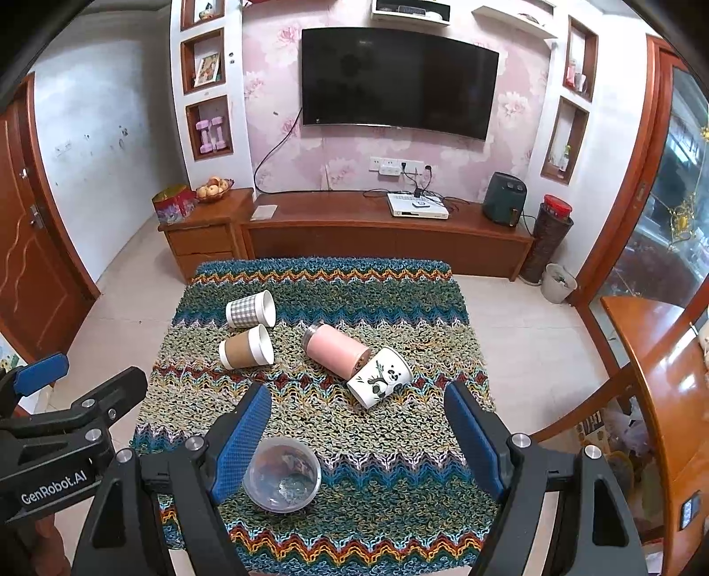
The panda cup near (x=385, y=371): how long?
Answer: 9.2cm
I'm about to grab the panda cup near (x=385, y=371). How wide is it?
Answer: 5.9cm
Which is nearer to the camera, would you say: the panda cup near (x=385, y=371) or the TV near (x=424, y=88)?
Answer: the panda cup
